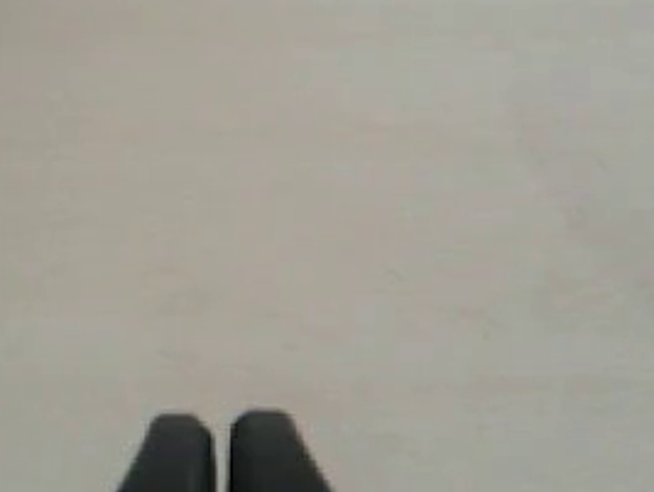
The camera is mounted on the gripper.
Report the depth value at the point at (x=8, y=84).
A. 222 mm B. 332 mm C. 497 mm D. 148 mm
C
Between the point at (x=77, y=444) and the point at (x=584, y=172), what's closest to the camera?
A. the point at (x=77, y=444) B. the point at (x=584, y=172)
A
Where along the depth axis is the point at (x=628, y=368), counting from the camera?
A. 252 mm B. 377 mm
B
